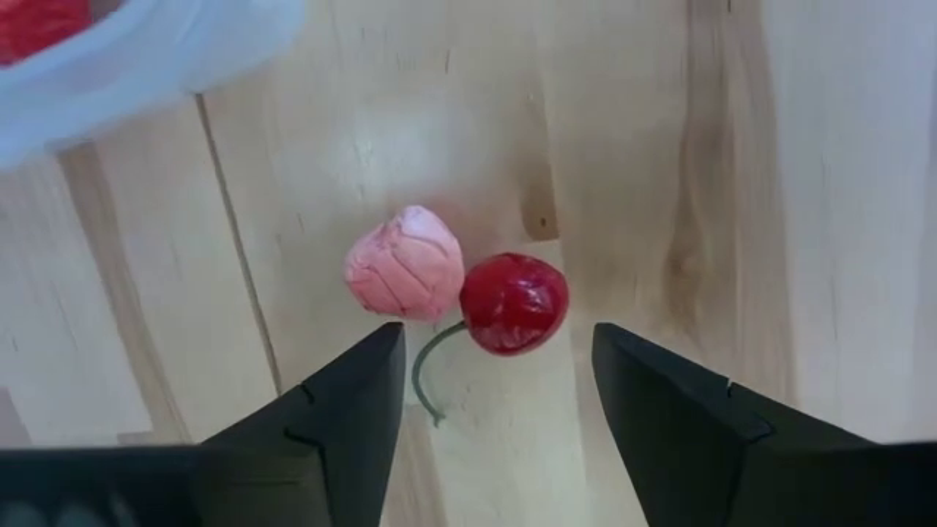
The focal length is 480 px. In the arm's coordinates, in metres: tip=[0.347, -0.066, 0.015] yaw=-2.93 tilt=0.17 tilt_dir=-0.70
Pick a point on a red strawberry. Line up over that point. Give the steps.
Red strawberry: pixel (24, 24)
Going straight down, the gripper lands at: (512, 338)
Error right in the image ≈ -0.105 m
Error up in the image ≈ 0.069 m
Image right, in the arm's axes = (cos(yaw), sin(yaw)) = (cos(-2.93), sin(-2.93)) = (-0.978, -0.210)
Image up, in the arm's axes = (-sin(yaw), cos(yaw)) = (0.210, -0.978)
Move = error right * image right + error up * image up = -0.105 * (-0.978, -0.210) + 0.069 * (0.210, -0.978) = (0.117, -0.045) m
Goal = tip + move = (0.347, -0.066) + (0.117, -0.045) = (0.464, -0.111) m
Distance to move = sqrt(0.117^2 + (-0.045)^2) = 0.125 m
Lined up before moving (within 0.02 m)? 0.125 >= 0.02, so no
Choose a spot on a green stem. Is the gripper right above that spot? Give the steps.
Green stem: pixel (425, 352)
Going straight down, the gripper lands at: (512, 338)
Error right in the image ≈ -0.025 m
Error up in the image ≈ -0.012 m
Image right, in the arm's axes = (cos(yaw), sin(yaw)) = (cos(-2.93), sin(-2.93)) = (-0.978, -0.210)
Image up, in the arm's axes = (-sin(yaw), cos(yaw)) = (0.210, -0.978)
Move = error right * image right + error up * image up = -0.025 * (-0.978, -0.210) + (-0.012) * (0.210, -0.978) = (0.022, 0.017) m
Goal = tip + move = (0.347, -0.066) + (0.022, 0.017) = (0.369, -0.049) m
Distance to move = sqrt(0.022^2 + 0.017^2) = 0.028 m
Lined up (within 0.02 m)? 0.028 >= 0.02, so no
